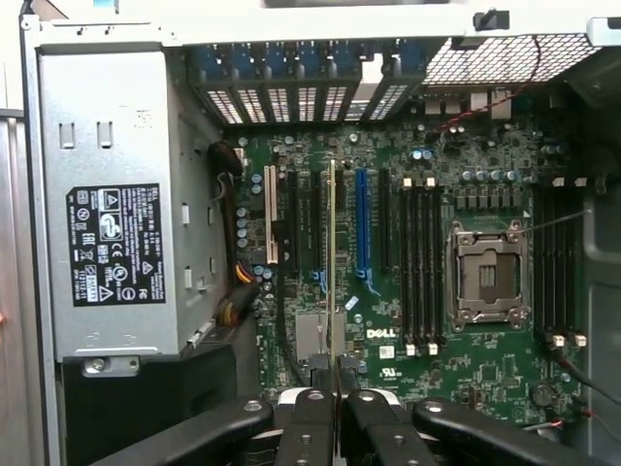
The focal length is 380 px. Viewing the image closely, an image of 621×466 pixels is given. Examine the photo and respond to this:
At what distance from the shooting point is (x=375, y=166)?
35.1 centimetres

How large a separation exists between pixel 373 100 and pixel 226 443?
25.7 centimetres

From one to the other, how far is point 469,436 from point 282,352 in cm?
27.9

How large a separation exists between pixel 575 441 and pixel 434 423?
391 mm

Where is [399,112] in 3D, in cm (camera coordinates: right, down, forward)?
(8.2, -11.5, 34.8)

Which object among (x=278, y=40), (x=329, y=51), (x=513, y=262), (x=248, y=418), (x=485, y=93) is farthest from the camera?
(x=513, y=262)

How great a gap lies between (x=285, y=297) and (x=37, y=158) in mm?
219

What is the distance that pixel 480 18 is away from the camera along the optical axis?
198 mm

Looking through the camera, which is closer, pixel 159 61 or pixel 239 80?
pixel 159 61

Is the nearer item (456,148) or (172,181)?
(172,181)

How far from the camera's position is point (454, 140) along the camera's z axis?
0.350 meters

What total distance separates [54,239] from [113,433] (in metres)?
0.110

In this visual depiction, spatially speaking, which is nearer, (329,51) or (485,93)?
(329,51)

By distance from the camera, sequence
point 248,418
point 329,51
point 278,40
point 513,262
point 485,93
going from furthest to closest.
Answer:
point 513,262
point 485,93
point 329,51
point 278,40
point 248,418

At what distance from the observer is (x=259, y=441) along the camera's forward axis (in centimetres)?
9.6

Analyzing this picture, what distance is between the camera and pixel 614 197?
32.6 centimetres

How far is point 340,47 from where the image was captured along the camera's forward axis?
223 millimetres

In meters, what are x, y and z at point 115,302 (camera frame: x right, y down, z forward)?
(-0.105, 0.035, 0.205)

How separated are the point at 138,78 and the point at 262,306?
218 millimetres

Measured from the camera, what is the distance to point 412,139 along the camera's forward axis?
0.350m

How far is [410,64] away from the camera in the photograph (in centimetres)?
23.4

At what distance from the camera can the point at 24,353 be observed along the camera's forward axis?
0.371 meters

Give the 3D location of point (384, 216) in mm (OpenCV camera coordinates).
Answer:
(68, -20, 343)
